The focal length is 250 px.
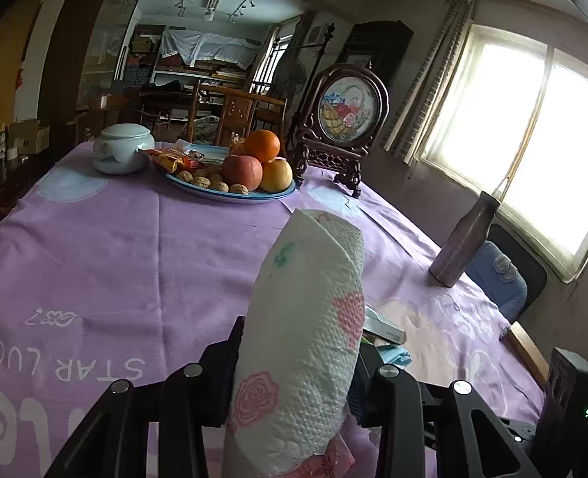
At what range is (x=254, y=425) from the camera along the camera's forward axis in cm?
5.6

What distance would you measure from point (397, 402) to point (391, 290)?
33.1 centimetres

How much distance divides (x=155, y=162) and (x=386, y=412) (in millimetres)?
484

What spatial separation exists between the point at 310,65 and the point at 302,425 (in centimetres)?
274.4

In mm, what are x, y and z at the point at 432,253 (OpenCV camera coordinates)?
(343, 30, 557)

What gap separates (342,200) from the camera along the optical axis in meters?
0.647

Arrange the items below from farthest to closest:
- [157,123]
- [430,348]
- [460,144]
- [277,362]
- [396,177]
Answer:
[157,123] → [396,177] → [460,144] → [430,348] → [277,362]

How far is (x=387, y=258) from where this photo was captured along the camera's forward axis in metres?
0.450

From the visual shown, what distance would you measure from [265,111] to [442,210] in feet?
7.935

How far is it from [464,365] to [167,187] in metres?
0.560

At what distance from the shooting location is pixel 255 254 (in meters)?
0.330

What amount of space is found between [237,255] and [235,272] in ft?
0.115

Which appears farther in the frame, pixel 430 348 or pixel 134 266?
pixel 430 348

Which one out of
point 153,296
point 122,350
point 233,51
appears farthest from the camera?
point 233,51

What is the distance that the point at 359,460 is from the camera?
0.138 m

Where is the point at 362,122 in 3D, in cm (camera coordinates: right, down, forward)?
(18.9, -32.5, 63.0)

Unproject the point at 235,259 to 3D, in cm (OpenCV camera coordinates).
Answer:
(-7.3, 2.5, 30.6)

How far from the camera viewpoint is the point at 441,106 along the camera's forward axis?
1173 mm

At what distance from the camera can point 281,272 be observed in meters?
0.087

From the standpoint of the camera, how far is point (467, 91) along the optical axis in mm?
1066

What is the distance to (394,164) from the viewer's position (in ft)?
5.075

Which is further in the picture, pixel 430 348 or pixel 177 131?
pixel 177 131

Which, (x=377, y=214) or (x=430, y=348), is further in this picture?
(x=377, y=214)
